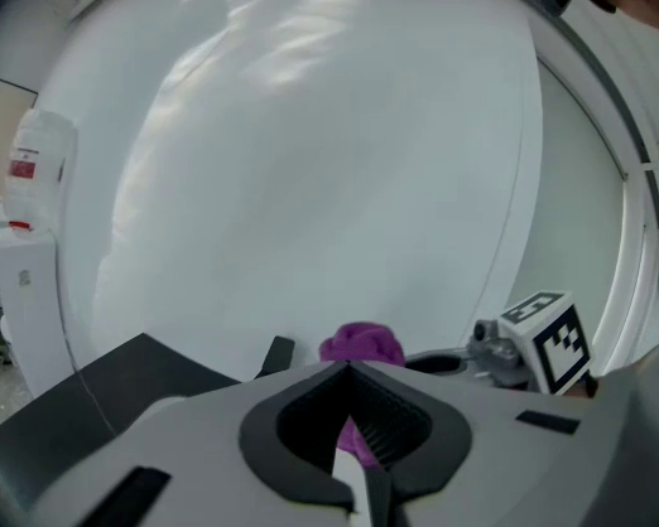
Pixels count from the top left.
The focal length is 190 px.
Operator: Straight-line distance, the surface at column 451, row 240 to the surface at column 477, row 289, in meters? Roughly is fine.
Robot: 0.15
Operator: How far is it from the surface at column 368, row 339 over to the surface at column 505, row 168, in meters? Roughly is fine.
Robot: 0.54
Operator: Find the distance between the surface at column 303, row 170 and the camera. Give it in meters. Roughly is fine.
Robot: 0.36
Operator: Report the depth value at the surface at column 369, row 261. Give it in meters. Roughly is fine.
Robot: 0.38
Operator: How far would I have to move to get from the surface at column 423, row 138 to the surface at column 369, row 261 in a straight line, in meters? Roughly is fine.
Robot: 0.30
